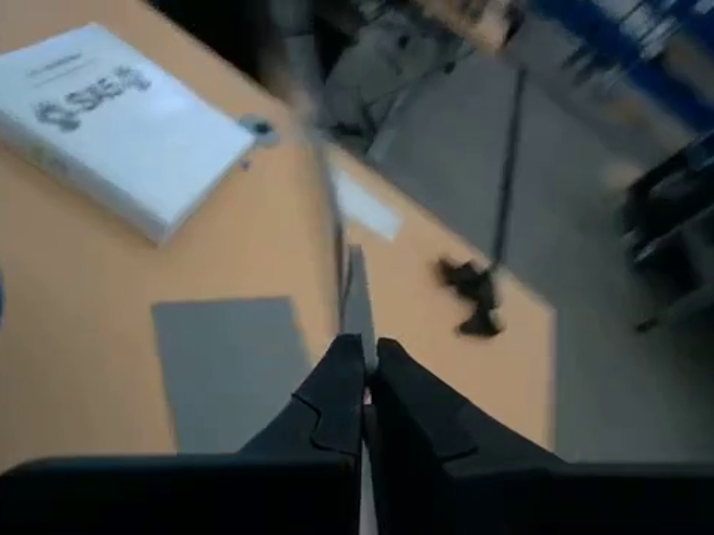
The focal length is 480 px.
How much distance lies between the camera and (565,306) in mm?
2440

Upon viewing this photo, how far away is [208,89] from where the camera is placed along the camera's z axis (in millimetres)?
774

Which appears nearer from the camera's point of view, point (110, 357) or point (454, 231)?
point (110, 357)

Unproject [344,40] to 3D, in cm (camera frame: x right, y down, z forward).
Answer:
(-4.2, -70.4, 149.5)

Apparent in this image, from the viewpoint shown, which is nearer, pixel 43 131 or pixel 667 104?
pixel 43 131

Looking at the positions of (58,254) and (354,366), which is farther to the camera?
(58,254)

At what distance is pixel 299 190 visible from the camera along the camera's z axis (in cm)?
76.4

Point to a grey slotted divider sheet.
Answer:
(344, 303)

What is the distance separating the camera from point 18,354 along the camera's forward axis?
424mm

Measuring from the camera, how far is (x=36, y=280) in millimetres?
468

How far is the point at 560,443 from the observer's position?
6.199ft

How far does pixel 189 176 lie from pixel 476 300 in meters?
0.513

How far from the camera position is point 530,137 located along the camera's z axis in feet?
11.069

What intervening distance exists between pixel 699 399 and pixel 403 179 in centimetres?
194.9

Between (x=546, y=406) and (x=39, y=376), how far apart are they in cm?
72.8

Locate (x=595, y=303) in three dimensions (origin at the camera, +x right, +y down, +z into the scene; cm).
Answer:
(124.0, 19.1, 261.6)

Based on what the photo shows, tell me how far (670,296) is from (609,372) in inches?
42.95

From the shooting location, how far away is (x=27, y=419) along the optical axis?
0.402 metres
